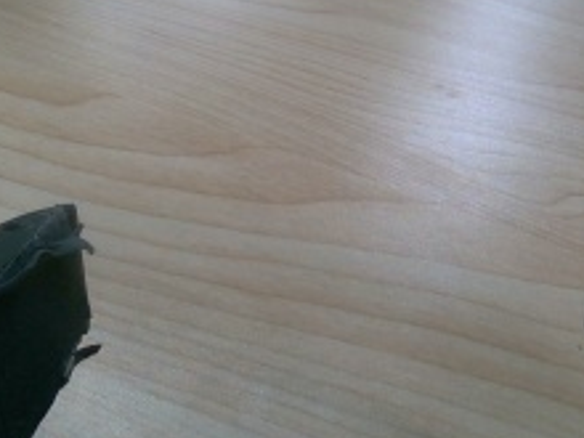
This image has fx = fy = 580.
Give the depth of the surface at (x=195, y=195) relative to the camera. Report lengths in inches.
about 6.2 inches
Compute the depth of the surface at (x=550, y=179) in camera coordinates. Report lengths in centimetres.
about 18.1 centimetres
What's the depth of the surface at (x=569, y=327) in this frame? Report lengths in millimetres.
about 143 millimetres
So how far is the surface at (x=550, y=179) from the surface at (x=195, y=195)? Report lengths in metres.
about 0.110 metres
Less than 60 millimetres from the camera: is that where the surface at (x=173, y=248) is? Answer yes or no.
no
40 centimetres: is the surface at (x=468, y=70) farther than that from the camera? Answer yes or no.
no
